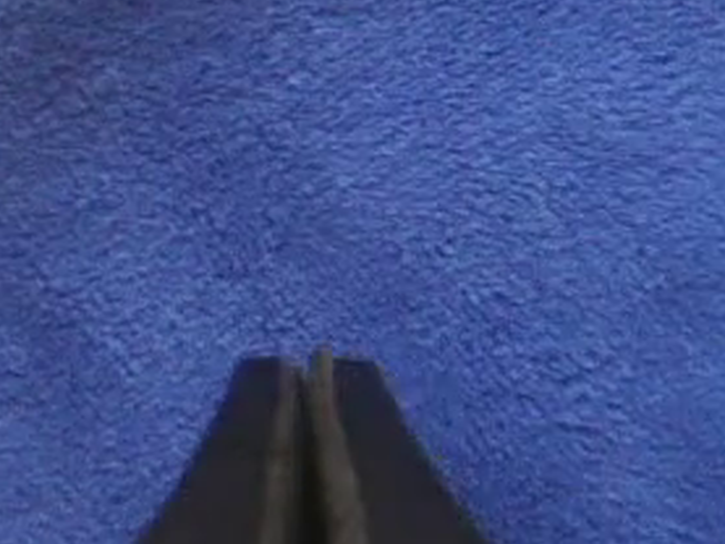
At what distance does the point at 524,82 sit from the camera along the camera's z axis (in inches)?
7.23

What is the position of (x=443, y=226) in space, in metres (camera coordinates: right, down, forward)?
(0.011, -0.006, 0.177)

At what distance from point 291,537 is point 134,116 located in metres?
0.092

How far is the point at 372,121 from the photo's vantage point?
17.7 cm

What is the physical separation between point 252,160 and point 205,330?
24mm

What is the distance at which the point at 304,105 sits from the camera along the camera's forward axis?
175mm

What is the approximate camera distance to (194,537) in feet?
0.286

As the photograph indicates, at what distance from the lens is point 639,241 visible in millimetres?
185

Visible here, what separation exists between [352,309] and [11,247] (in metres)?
0.045

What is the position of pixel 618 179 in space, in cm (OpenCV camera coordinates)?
(3.6, -1.3, 18.5)

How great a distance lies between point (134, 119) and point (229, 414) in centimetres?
7.5

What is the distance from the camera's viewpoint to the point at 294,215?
0.173 m

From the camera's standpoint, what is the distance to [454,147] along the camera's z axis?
17.9 centimetres

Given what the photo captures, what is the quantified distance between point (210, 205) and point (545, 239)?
4.7cm

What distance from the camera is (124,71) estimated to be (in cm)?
16.9

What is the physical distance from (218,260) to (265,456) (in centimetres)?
7.5

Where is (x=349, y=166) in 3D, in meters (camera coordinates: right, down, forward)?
(-0.002, -0.014, 0.175)

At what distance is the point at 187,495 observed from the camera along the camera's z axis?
0.304 feet
